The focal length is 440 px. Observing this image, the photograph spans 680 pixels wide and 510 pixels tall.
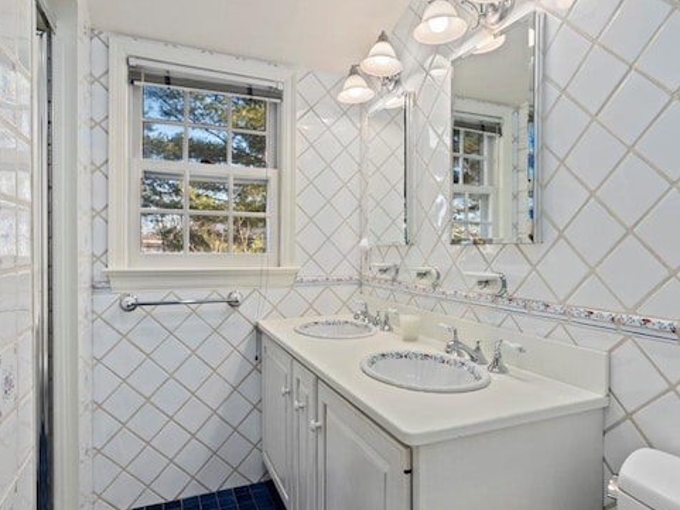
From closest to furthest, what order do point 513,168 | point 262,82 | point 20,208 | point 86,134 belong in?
point 20,208 → point 513,168 → point 86,134 → point 262,82

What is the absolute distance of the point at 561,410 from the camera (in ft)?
3.62

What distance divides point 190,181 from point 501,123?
156cm

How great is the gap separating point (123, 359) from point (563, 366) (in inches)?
74.3

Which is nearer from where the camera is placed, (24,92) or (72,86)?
(24,92)

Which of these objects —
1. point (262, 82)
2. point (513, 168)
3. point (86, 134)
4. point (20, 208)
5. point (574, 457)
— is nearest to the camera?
point (20, 208)

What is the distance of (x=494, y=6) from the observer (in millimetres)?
1547

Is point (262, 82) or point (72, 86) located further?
point (262, 82)

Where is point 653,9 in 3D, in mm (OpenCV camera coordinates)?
(773, -605, 1057)

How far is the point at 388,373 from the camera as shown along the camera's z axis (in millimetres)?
1579

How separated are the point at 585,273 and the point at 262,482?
76.8 inches

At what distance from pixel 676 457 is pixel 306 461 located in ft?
3.69

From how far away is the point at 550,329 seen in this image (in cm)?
134

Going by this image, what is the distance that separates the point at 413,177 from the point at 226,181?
3.29 feet

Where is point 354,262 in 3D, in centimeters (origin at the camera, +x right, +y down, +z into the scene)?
(8, 4, 255)

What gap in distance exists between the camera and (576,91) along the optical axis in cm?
125

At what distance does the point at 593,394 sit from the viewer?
116 centimetres

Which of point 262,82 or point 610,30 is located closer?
point 610,30

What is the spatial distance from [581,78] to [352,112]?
1.47 metres

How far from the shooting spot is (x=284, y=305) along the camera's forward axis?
2398 mm

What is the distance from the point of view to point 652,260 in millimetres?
1054

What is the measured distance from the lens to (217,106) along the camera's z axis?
2.36 m

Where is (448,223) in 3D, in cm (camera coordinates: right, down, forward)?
(45, -13, 181)
